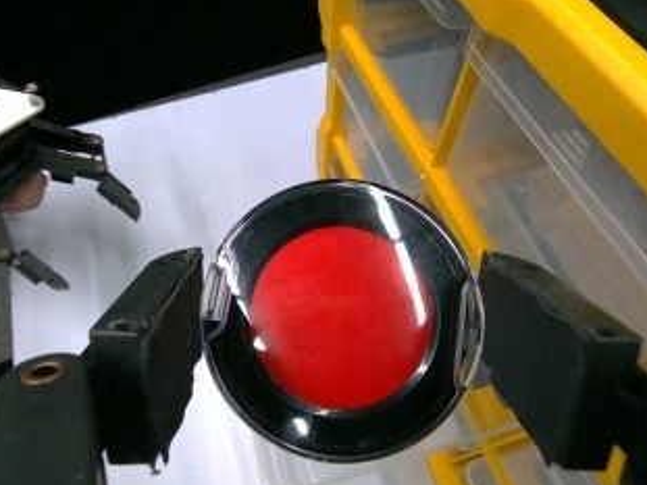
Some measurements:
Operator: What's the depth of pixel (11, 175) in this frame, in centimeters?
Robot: about 30.2 centimeters
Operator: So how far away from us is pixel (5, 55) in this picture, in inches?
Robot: about 26.6 inches
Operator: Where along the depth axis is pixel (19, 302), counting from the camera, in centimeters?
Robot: about 40.6 centimeters
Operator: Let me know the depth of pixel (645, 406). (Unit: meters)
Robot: about 0.066 meters
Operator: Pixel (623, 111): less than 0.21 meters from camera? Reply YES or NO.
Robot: YES
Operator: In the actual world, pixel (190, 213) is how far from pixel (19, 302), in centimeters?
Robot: about 18.2 centimeters
